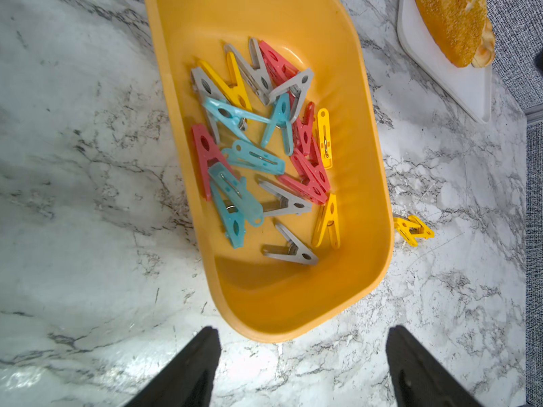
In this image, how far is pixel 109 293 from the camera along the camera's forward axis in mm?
163

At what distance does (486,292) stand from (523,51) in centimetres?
53.7

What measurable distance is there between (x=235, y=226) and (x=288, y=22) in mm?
177

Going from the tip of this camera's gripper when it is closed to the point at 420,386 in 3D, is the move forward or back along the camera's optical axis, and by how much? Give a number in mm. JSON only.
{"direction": "back", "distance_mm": 30}

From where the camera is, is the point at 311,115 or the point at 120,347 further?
the point at 311,115

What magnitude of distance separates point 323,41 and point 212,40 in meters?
0.10

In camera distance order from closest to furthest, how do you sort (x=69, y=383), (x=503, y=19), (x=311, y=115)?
(x=69, y=383), (x=311, y=115), (x=503, y=19)

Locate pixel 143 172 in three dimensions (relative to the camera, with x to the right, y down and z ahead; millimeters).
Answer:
(-91, -21, 177)

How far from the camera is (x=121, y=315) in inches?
6.49

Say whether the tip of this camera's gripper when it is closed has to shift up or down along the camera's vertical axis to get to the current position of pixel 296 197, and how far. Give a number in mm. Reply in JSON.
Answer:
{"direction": "up", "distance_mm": 56}

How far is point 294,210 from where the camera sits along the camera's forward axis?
212 mm

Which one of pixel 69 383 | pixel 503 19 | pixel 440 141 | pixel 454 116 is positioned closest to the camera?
pixel 69 383

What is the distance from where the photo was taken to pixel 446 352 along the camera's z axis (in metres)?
0.32

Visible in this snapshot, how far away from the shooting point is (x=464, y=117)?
1.297 ft

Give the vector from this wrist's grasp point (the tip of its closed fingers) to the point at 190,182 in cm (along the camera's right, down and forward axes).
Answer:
(-5.4, -6.2, 3.4)

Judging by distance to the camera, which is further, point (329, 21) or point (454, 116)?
point (454, 116)

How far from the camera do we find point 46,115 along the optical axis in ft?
0.52

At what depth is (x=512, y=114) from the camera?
20.09 inches

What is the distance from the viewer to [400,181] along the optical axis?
30.0 centimetres

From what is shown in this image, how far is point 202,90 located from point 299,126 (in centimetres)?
8.9

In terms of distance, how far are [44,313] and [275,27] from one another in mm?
259

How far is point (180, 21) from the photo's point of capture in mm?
187

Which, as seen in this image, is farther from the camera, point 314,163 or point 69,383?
point 314,163

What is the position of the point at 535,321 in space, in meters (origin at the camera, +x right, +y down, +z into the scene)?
(0.637, 0.266, 0.470)

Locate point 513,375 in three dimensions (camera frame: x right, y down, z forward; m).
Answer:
(0.504, 0.338, 0.410)

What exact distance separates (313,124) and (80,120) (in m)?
0.18

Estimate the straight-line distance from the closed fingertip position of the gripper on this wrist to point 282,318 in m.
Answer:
0.07
